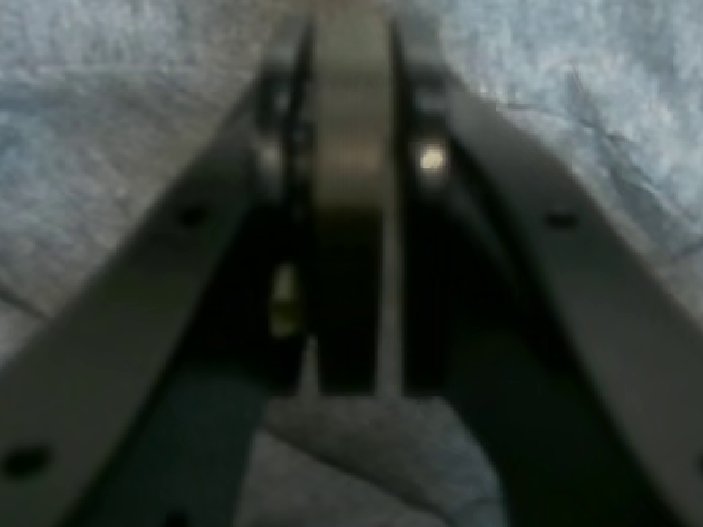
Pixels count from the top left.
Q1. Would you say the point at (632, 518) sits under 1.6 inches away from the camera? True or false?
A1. false

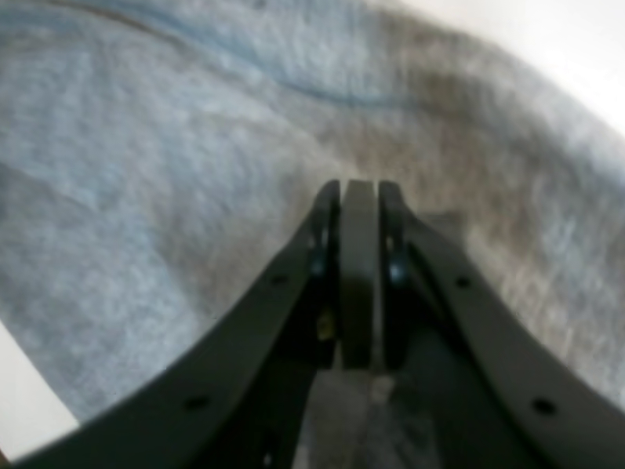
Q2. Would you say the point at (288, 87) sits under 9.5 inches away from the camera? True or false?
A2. true

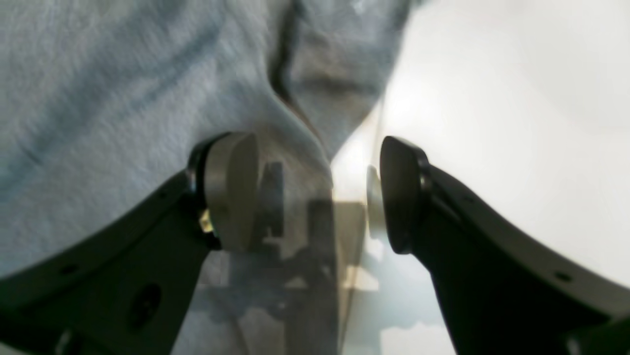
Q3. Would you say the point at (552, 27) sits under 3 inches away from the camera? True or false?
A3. false

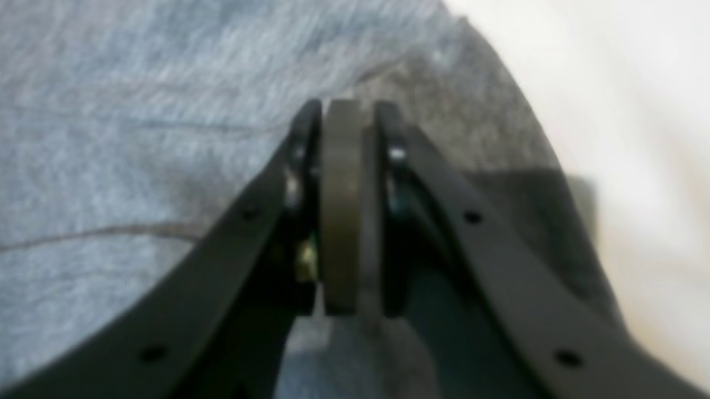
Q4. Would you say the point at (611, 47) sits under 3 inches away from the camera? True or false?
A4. false

